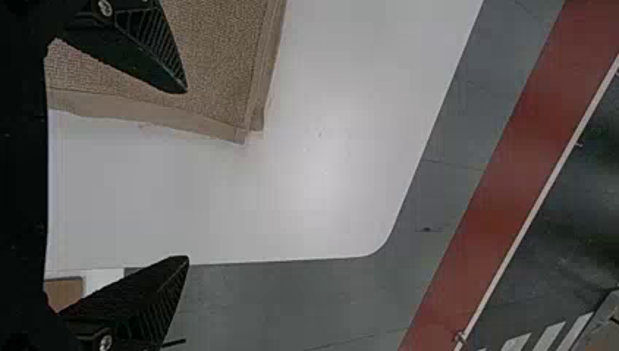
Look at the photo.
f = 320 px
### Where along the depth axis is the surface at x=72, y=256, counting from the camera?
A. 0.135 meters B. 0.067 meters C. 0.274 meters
C

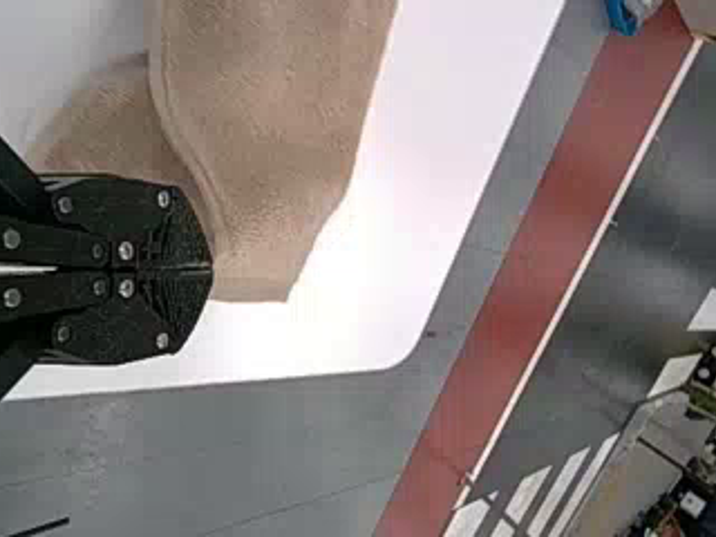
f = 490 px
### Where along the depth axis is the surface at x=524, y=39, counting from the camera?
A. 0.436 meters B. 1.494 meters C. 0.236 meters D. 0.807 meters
A

